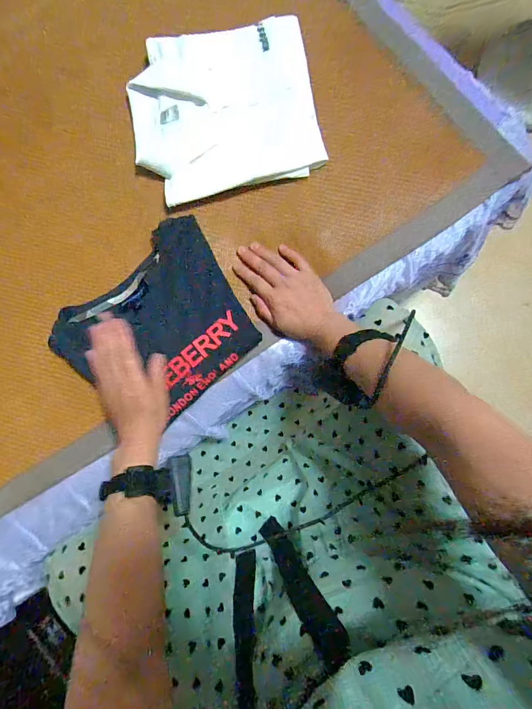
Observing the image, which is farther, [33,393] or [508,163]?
[33,393]

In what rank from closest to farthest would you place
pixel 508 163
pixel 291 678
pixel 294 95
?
pixel 291 678, pixel 508 163, pixel 294 95

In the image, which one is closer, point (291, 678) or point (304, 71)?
point (291, 678)

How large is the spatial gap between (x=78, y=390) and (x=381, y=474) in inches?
17.22

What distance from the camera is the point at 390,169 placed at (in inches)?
19.61

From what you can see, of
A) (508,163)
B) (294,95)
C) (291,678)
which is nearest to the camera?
(291,678)

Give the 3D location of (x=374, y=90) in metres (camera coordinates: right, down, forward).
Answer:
(0.147, -0.360, 0.494)

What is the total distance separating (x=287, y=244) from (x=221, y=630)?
510 millimetres

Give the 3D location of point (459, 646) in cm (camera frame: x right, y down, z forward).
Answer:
(12.7, 19.2, 24.5)

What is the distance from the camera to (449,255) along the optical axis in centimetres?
54.2

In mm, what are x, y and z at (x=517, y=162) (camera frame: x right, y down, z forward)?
(314, -241, 461)

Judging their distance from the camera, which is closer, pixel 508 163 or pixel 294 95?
pixel 508 163

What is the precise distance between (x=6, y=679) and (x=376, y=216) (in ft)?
3.224

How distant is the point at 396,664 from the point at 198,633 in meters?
0.292

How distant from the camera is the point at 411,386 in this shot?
42.8 cm

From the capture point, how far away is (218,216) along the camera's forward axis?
0.529 m

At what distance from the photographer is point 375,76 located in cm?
48.8

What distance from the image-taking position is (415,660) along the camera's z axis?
0.802 ft

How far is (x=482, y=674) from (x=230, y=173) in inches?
22.04

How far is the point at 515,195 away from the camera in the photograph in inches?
19.71

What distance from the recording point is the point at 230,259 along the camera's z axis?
0.528 metres

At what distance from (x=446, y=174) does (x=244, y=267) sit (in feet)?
0.966

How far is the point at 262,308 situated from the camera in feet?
1.698
